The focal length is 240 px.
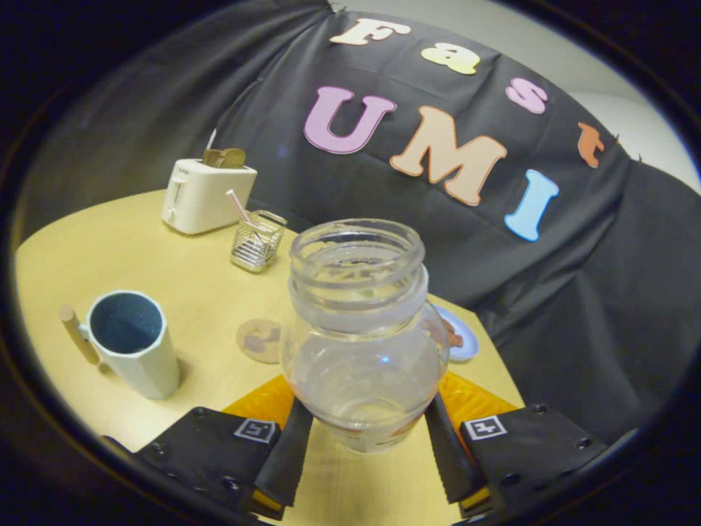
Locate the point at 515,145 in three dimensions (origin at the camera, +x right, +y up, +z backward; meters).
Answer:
(0.591, 0.510, -0.620)

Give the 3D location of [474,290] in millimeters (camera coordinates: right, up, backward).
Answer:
(444, -111, -776)

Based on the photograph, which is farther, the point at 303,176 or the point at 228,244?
the point at 303,176

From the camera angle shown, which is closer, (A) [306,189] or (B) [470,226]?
(B) [470,226]

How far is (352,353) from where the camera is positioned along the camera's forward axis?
0.076 metres

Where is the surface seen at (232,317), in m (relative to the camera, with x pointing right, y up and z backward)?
(-0.170, -0.086, -0.305)

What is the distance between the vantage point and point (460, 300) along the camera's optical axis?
2.626 ft

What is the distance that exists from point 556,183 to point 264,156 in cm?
115.3

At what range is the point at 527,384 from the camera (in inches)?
23.72

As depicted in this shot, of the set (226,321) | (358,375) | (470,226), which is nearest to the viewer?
(358,375)

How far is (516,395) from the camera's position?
1.109ft

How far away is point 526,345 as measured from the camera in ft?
2.283

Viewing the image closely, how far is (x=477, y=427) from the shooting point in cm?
5.7

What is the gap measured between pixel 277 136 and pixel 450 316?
0.933 metres

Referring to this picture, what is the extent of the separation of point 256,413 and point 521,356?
3.257ft

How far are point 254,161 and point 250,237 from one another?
0.633 metres

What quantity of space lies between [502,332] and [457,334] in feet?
1.493

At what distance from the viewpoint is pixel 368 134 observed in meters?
0.729

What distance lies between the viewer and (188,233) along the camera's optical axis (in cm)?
42.4

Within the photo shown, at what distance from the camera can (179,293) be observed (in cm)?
29.3

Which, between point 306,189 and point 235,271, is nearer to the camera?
point 235,271

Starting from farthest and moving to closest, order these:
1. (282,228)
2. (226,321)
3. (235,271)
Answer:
(282,228), (235,271), (226,321)

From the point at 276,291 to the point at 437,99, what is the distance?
893 millimetres
